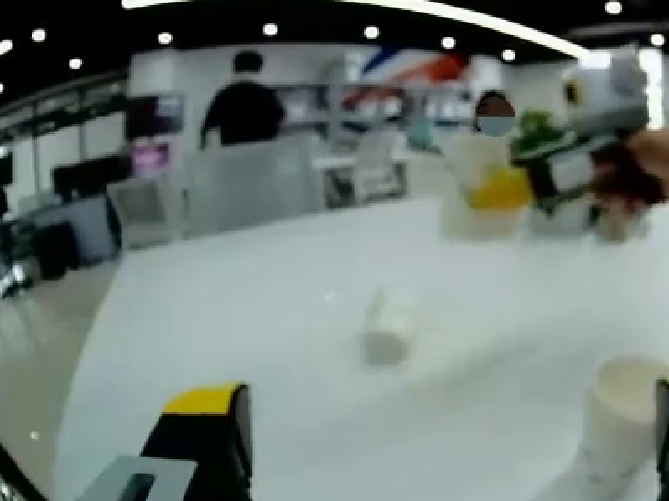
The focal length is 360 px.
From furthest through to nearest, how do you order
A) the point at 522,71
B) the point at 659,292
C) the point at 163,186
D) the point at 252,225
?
the point at 522,71 → the point at 163,186 → the point at 252,225 → the point at 659,292

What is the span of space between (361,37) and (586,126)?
5831mm

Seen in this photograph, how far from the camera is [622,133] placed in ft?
0.68

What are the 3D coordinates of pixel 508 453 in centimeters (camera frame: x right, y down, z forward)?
(13.4, 17.8, 24.3)

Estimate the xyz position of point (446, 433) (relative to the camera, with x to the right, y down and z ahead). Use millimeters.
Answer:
(91, 169, 285)

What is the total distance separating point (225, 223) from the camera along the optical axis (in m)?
1.11

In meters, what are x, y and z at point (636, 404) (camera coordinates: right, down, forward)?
(0.167, 0.097, 0.139)

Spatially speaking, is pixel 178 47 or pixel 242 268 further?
pixel 178 47

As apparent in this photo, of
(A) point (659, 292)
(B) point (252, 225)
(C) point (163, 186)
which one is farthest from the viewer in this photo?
(C) point (163, 186)

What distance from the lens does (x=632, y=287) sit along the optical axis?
44.5 centimetres

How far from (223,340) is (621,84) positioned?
557 millimetres

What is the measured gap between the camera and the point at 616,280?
0.48 metres

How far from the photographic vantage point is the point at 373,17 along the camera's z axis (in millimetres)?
4933

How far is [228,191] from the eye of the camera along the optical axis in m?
1.11

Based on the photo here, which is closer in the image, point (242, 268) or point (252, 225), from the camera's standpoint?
point (242, 268)

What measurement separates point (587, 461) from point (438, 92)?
6.41m

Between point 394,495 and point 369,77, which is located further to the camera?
point 369,77

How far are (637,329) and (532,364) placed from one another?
179 millimetres

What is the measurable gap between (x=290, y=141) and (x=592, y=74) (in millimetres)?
1053

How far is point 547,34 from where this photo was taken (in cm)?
406.9

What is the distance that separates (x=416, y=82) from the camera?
5533 millimetres

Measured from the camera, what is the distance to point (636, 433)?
0.420 ft

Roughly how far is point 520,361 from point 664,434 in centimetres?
33.3
